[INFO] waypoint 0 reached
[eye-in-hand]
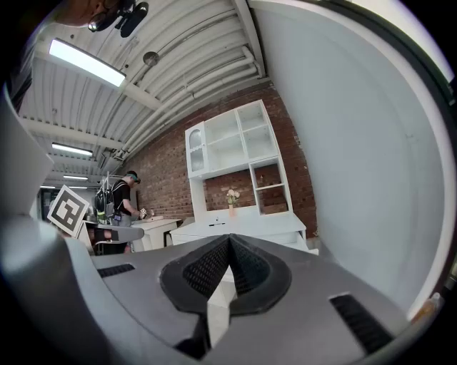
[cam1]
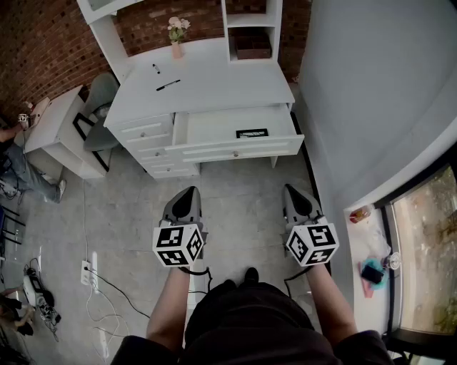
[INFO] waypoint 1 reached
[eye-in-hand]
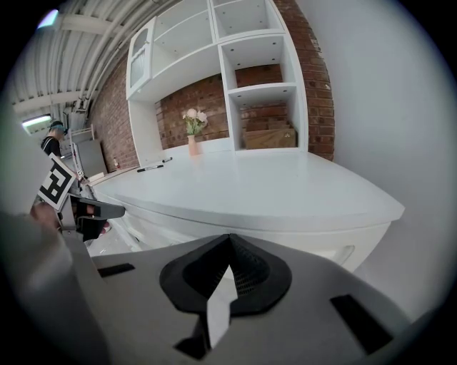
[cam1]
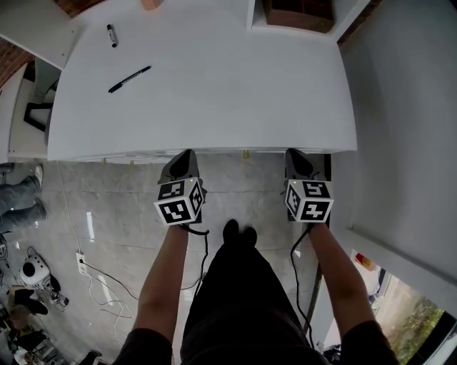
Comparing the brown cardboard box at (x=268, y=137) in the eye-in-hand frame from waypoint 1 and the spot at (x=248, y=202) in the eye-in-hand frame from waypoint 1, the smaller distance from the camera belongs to the spot at (x=248, y=202) in the eye-in-hand frame from waypoint 1.
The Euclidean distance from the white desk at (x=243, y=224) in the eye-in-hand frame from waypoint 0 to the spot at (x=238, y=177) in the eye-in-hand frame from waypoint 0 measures 0.66 m.
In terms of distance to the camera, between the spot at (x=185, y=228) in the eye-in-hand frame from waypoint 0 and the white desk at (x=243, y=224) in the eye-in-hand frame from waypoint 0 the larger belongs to the spot at (x=185, y=228) in the eye-in-hand frame from waypoint 0.
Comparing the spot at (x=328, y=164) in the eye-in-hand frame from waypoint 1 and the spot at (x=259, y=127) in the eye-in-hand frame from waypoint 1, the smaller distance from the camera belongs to the spot at (x=328, y=164) in the eye-in-hand frame from waypoint 1.
